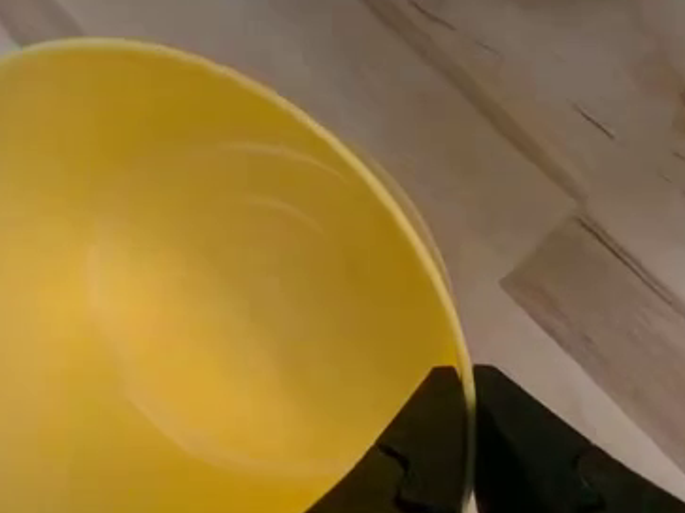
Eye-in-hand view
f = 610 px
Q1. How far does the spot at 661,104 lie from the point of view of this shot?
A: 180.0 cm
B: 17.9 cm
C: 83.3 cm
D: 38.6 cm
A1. B: 17.9 cm

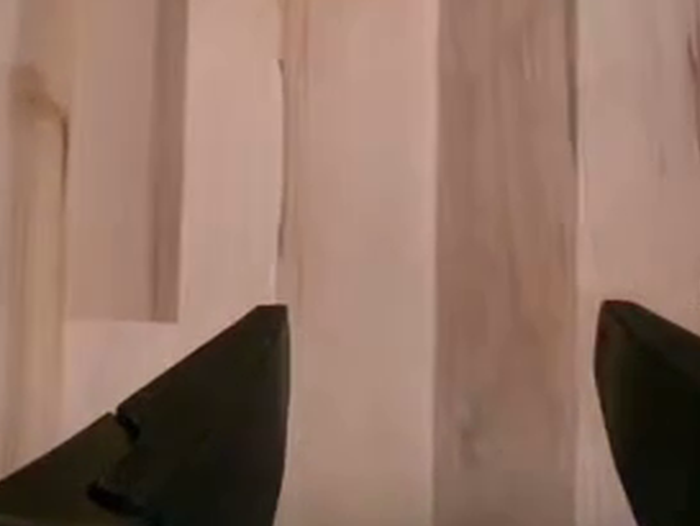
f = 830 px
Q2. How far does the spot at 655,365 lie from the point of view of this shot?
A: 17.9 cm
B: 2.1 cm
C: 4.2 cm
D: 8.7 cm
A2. D: 8.7 cm

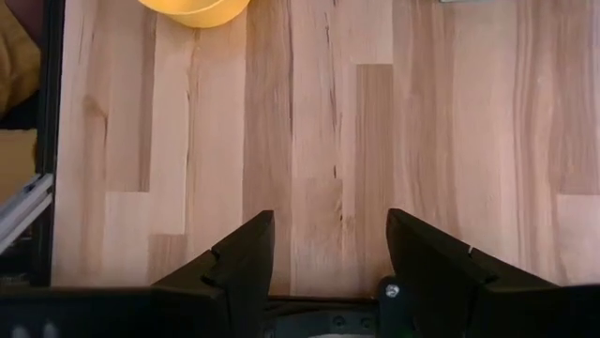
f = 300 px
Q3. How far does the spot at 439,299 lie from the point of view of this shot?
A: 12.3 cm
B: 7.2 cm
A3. B: 7.2 cm

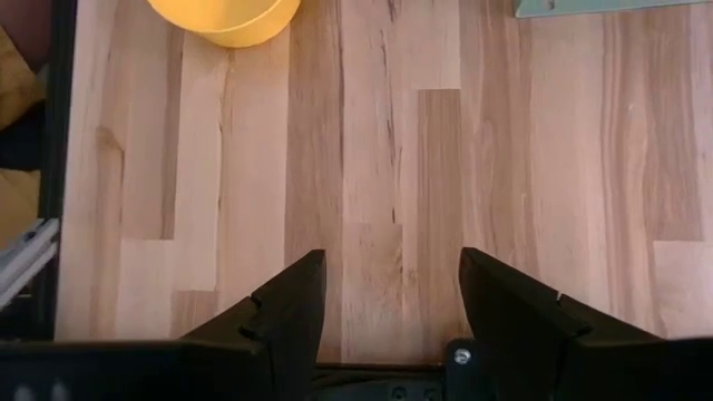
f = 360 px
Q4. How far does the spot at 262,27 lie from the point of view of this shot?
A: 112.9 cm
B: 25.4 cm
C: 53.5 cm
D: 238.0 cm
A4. B: 25.4 cm

